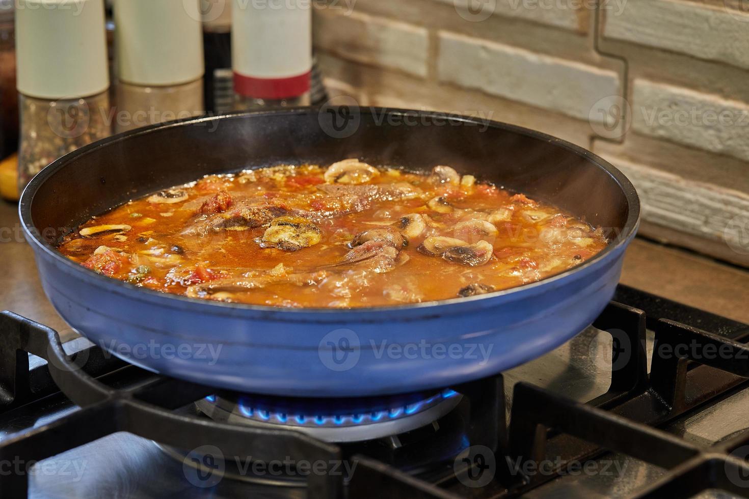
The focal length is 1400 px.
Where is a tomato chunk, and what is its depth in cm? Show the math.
Location: (106, 262)
Opposite edges: (83, 264), (127, 260)
Apparent size = sqrt((127 - 83)^2 + (264 - 260)^2) = 44 px
True size ≈ 2.1 cm
Distance from the camera = focal length * true size / apparent size = 1400 * 2.1 / 44 = 66.8 cm
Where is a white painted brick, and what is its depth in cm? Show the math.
Location: (524, 75)
Opposite edges: (439, 55), (616, 94)
Apparent size = sqrt((616 - 439)^2 + (94 - 55)^2) = 181 px
True size ≈ 12.0 cm
Distance from the camera = focal length * true size / apparent size = 1400 * 12.0 / 181 = 92.8 cm
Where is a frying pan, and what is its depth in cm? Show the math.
Location: (325, 332)
Opposite edges: (37, 256), (621, 256)
Apparent size = 621 - 37 = 584 px
True size ≈ 24.0 cm
Distance from the camera = focal length * true size / apparent size = 1400 * 24.0 / 584 = 57.5 cm
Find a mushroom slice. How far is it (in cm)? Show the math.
Location: (291, 233)
Opposite edges: (260, 239), (320, 232)
Apparent size = sqrt((320 - 260)^2 + (239 - 232)^2) = 60 px
True size ≈ 3.0 cm
Distance from the camera = focal length * true size / apparent size = 1400 * 3.0 / 60 = 70.0 cm
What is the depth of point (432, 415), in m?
0.610
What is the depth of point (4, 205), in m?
0.912
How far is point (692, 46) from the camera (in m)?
0.819
